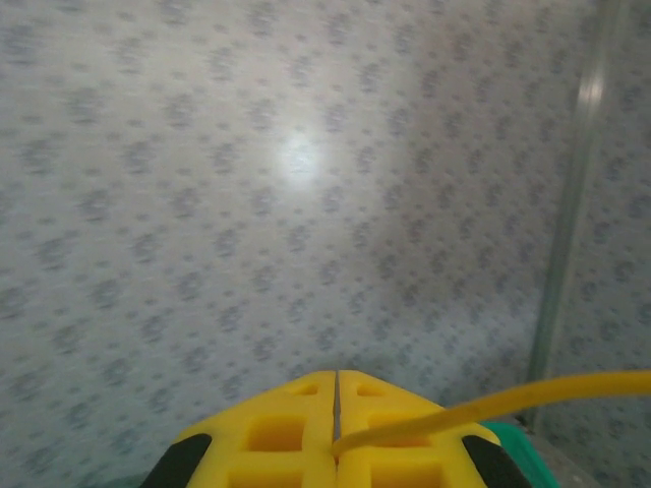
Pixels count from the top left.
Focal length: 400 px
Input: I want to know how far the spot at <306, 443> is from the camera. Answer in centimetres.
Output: 6.3
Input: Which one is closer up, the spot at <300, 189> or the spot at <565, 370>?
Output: spot at <300, 189>
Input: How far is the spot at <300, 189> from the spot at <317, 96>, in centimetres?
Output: 14.6
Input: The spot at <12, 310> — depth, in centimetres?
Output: 53.5
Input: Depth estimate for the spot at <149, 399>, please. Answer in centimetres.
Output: 63.8
